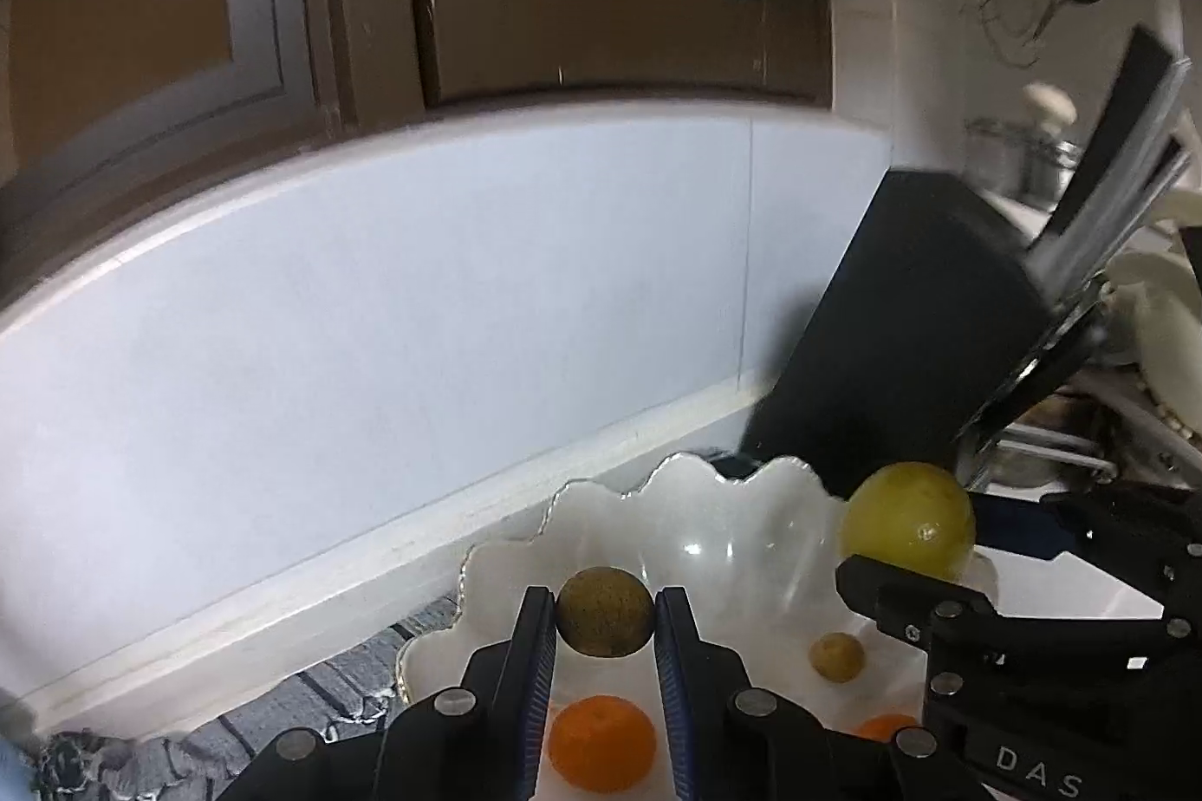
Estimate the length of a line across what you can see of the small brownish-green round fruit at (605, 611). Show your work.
Physical span: about 2.1 cm
Edges: (605, 566), (605, 657)
Span in pixels = 657 - 566 = 91 px
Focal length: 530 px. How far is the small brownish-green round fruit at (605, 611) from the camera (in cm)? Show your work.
Distance = focal length * physical span / span in pixels = 530 * 2.1 / 91 = 12.2 cm
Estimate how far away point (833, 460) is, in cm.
30.5
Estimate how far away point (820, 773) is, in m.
0.056
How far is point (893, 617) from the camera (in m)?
0.125
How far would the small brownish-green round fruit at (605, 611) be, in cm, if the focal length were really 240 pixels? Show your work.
Distance = focal length * physical span / span in pixels = 240 * 2.1 / 91 = 5.5 cm
